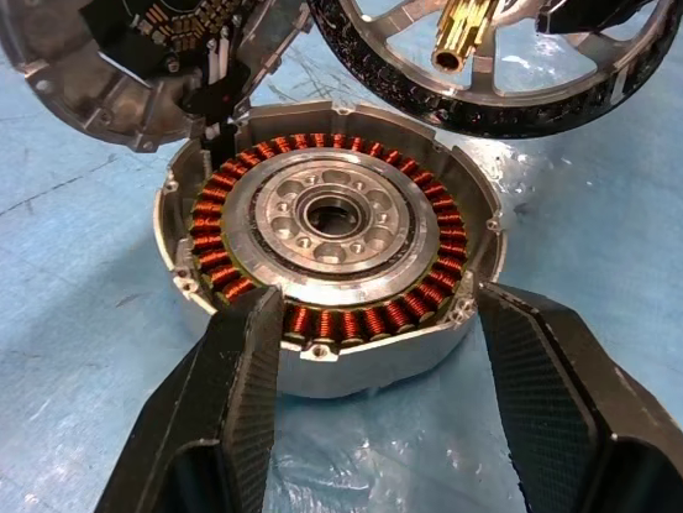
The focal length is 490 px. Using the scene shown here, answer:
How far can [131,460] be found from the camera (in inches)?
2.42

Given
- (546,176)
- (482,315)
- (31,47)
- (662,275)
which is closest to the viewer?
(31,47)

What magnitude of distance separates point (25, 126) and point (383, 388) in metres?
0.17

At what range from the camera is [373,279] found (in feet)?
0.41

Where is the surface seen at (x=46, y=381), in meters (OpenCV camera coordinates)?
(-0.077, 0.033, 0.126)

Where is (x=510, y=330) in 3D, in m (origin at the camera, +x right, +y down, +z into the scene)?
(0.031, 0.014, 0.090)

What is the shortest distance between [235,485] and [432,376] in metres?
0.08

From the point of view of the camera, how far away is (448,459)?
0.12 meters

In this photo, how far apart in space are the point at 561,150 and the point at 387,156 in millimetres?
103

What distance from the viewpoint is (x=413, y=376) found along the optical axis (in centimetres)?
13.9

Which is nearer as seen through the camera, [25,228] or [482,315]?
[482,315]

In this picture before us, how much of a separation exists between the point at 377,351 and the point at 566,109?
0.07 meters

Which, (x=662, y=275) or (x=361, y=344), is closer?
(x=361, y=344)

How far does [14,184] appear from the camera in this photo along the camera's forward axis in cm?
16.8

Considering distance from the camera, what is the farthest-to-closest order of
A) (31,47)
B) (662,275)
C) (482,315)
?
(662,275) → (482,315) → (31,47)

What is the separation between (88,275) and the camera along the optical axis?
148 millimetres

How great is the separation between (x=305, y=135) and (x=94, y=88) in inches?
2.75

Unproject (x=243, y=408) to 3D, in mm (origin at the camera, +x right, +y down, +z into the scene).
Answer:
(-14, 22, 70)

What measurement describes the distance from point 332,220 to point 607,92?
0.252ft

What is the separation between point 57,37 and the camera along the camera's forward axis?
96 mm

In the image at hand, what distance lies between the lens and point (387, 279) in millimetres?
126

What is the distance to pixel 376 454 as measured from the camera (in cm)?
12.4
